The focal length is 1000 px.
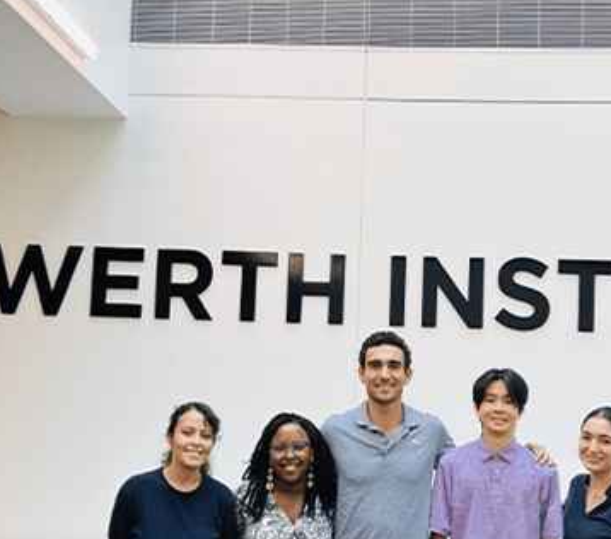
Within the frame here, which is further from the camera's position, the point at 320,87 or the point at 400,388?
the point at 320,87

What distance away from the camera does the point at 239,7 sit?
5.11m

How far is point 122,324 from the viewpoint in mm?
4941

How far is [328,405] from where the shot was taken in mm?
4801

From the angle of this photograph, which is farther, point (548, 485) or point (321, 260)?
point (321, 260)

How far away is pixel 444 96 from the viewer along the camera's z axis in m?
4.95

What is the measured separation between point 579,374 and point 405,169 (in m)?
1.28

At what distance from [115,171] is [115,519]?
84.0 inches

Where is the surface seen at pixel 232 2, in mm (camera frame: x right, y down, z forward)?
(-368, -1352, 5113)

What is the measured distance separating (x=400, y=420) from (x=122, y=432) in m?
1.86

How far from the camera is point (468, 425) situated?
473cm

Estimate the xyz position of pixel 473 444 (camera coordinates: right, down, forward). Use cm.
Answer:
(58, 61, 348)

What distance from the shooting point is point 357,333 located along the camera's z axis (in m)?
4.83

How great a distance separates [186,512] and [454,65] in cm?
268

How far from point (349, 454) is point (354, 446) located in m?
0.03

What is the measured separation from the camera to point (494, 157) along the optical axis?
4.89 m

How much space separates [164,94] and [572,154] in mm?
2030

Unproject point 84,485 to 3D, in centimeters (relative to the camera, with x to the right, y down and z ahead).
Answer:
(-108, 105, 485)

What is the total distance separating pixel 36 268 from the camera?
4.98 m

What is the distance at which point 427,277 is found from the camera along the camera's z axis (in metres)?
4.82
